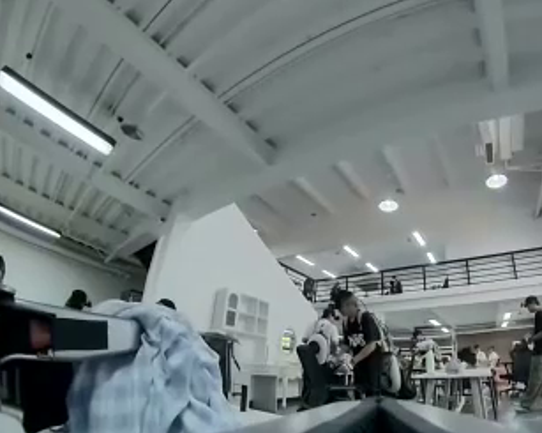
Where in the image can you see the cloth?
(145,375)

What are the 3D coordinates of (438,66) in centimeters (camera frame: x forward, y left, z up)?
(149.4, -101.4, 107.9)

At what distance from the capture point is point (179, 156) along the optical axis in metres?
2.963

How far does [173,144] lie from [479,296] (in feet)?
22.041

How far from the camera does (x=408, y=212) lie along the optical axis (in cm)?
684.4

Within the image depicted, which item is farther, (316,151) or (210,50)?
(316,151)

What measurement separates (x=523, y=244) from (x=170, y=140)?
7281 millimetres

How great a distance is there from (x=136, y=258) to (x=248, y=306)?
2424 millimetres

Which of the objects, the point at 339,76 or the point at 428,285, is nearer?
the point at 339,76

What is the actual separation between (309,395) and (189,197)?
2621 mm

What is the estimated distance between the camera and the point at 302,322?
6.007 metres

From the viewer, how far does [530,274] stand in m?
4.195

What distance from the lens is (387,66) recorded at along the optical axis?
1638 millimetres

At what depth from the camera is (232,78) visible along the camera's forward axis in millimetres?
2063

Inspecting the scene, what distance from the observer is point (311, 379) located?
6.847ft

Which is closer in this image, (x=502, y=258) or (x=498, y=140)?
(x=498, y=140)

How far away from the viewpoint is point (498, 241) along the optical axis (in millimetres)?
4966

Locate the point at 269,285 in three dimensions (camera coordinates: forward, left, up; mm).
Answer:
(5519, 75, -1390)
